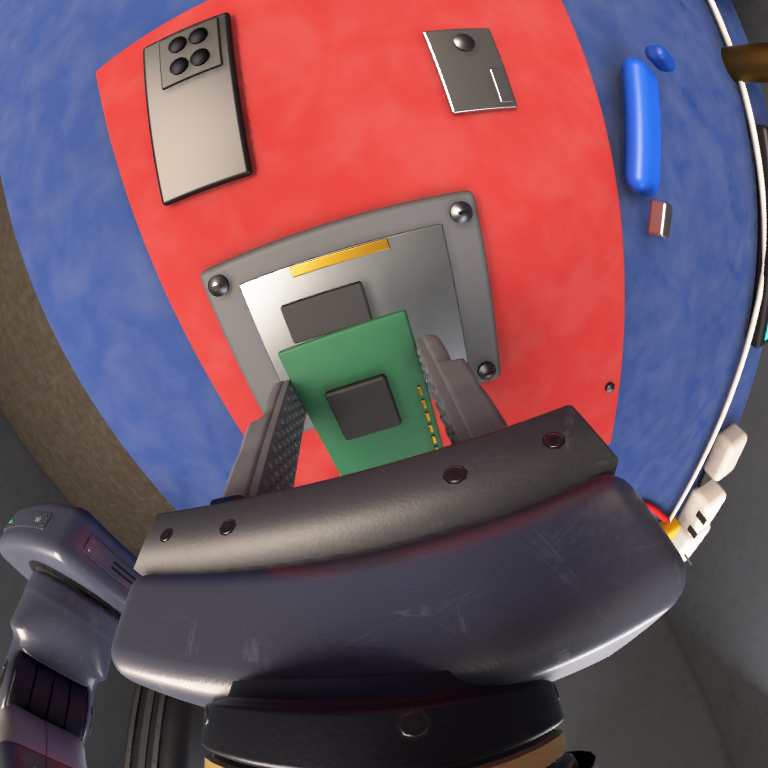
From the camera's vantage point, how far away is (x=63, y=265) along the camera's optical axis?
20.1 centimetres

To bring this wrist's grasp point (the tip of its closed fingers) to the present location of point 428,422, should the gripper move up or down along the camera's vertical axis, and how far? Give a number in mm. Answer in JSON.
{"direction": "down", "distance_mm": 23}

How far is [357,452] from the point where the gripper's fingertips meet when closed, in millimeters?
44

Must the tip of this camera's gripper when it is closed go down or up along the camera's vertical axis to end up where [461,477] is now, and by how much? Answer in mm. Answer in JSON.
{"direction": "down", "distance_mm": 21}

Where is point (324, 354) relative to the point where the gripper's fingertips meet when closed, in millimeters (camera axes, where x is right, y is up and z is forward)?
(-14, 10, -10)

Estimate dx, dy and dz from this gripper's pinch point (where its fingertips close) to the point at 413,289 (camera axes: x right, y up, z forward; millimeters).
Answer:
(33, 64, 76)

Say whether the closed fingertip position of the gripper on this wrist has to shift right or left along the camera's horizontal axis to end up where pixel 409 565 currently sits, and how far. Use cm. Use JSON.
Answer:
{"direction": "right", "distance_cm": 1.6}

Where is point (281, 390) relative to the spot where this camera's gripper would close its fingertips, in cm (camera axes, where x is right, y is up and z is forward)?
(-3.3, -0.6, -1.1)

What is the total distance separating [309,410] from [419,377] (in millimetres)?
55

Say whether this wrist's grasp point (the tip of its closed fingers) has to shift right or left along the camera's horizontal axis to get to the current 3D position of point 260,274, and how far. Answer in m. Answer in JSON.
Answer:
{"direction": "left", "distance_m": 0.075}

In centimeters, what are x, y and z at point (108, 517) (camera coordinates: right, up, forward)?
(-175.9, -85.3, 150.5)

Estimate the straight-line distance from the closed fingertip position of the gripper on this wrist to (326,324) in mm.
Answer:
89

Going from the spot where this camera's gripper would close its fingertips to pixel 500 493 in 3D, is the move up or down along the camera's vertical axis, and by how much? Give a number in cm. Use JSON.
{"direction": "down", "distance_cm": 2.2}

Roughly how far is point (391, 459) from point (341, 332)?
0.254ft

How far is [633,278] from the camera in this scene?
267 mm

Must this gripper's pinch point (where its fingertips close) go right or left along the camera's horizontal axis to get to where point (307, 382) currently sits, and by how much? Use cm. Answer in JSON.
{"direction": "left", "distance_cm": 2.3}

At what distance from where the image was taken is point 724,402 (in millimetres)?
390

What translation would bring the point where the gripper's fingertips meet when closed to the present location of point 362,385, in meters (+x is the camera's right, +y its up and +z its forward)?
(0.003, -0.004, -0.005)

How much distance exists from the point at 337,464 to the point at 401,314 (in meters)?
0.09

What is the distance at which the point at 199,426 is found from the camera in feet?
0.99
